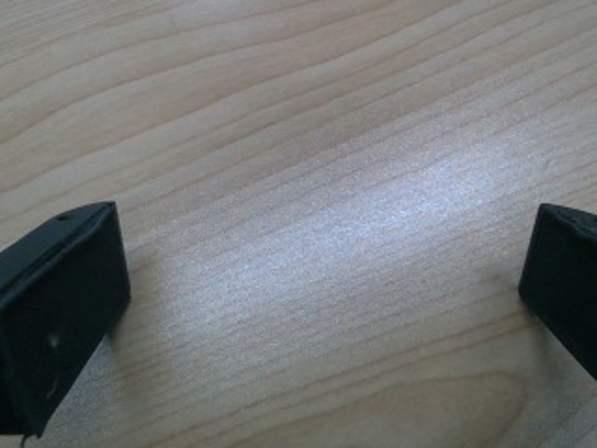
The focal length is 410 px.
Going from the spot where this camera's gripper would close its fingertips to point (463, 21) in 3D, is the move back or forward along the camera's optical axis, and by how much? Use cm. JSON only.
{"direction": "forward", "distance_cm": 1.9}

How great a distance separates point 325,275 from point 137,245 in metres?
0.047

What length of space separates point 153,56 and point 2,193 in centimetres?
5.8

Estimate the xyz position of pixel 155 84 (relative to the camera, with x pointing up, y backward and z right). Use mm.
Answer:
(41, -119, -42)

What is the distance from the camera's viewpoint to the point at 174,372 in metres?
0.090

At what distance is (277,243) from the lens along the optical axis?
0.332 feet

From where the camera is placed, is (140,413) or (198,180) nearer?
(140,413)

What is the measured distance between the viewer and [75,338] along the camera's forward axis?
0.068m

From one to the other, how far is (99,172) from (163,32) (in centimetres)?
5.2

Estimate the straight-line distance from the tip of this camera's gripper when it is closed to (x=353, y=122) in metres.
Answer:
0.036

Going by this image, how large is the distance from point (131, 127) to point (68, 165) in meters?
0.020

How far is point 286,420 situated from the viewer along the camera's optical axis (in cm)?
8.6

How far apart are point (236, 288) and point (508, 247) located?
2.71 inches

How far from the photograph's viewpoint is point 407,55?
0.125 metres

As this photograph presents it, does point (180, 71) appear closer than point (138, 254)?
No

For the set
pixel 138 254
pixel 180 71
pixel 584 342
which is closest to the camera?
pixel 584 342

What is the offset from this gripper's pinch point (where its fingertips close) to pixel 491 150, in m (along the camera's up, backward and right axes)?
(0.027, 0.000, 0.044)

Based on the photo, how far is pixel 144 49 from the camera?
0.124 meters

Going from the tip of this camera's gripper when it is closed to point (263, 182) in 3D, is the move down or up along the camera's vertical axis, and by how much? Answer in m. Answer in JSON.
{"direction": "up", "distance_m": 0.018}

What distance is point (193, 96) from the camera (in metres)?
0.118

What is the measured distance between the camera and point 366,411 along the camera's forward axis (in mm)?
87

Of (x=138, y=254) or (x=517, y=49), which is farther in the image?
(x=517, y=49)

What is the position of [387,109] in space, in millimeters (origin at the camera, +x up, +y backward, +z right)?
(33, -117, 26)

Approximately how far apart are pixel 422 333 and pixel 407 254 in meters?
0.019

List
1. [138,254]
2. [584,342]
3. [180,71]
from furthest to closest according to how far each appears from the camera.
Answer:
[180,71]
[138,254]
[584,342]

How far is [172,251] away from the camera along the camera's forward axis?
0.100m

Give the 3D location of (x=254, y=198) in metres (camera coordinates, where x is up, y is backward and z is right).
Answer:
(0.007, -0.106, -0.012)
